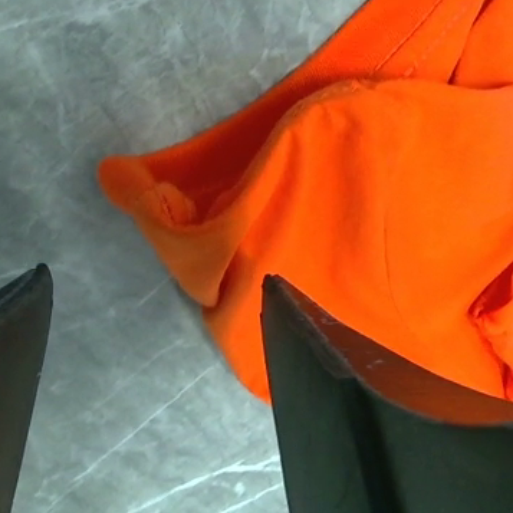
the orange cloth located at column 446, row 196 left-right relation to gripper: Right.
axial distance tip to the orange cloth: 4.7 centimetres.
